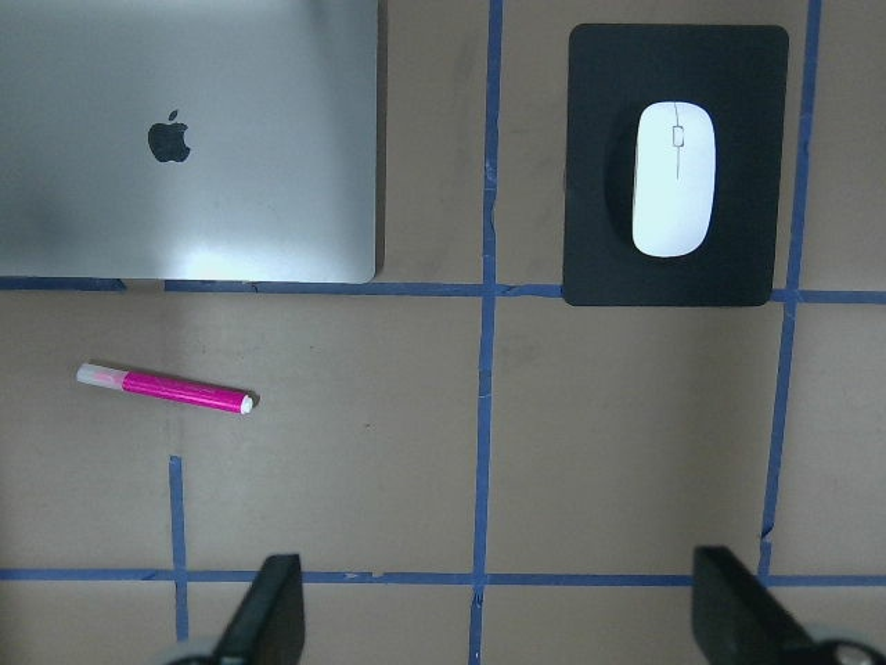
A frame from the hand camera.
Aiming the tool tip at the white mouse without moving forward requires 15 centimeters right and 14 centimeters up.
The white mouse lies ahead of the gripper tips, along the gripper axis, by 32 centimeters.
